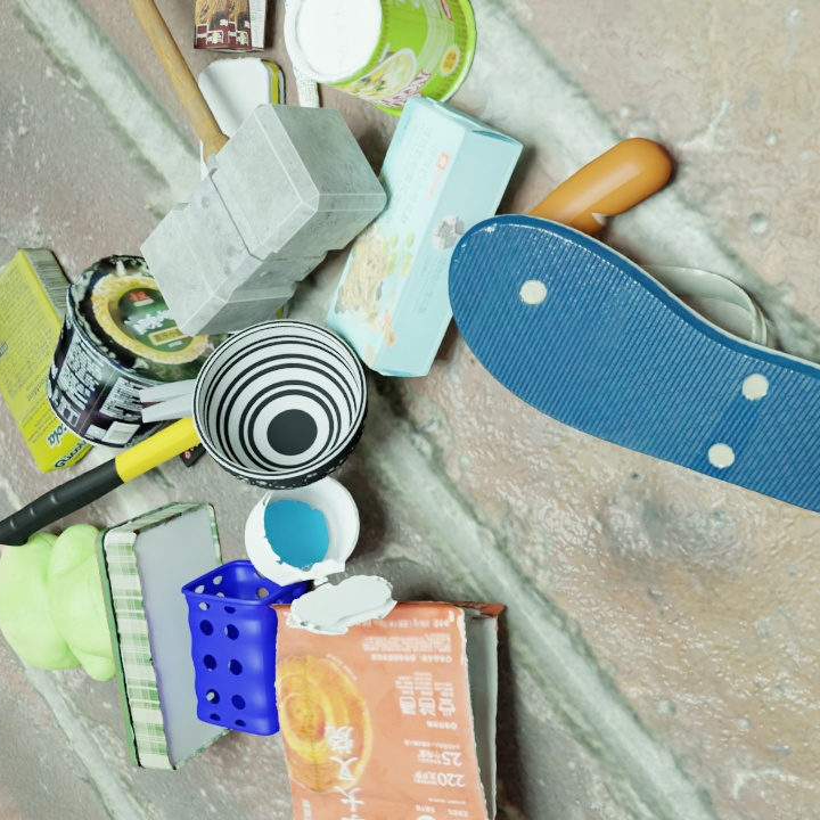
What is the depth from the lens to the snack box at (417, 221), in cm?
70.7
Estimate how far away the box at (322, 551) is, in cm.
75.6
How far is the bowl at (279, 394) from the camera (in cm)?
73.4
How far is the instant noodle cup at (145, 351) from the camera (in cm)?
85.2
